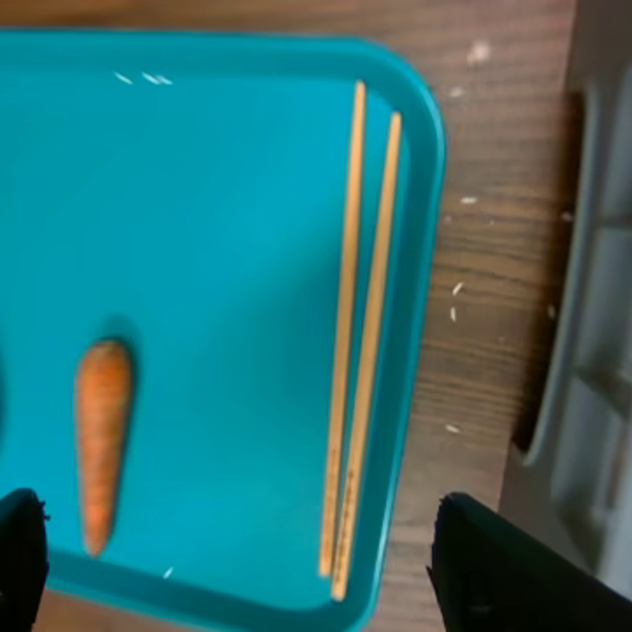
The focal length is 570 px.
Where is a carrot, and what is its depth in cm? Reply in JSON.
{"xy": [104, 395], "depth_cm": 28.5}
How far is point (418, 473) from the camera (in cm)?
27.8
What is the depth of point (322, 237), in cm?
26.6
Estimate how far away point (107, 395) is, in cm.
28.6
